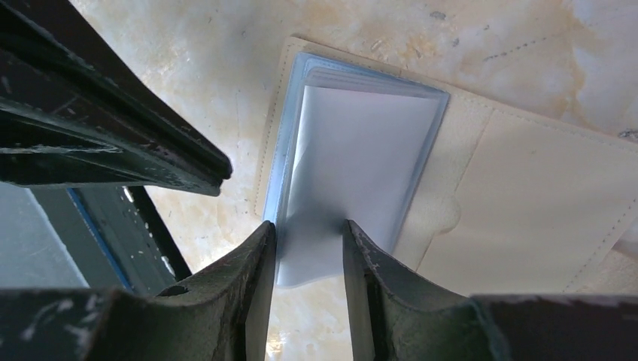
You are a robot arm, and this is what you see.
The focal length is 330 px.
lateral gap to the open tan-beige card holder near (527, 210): right by 96 millimeters
